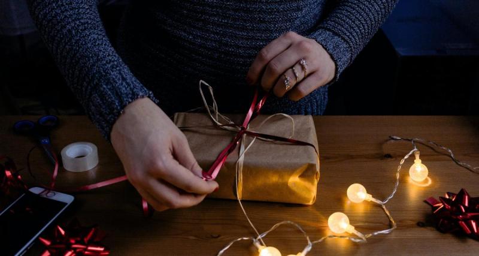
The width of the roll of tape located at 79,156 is 5.1 cm.
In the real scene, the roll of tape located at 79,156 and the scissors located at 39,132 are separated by 9.9 cm, point to point.
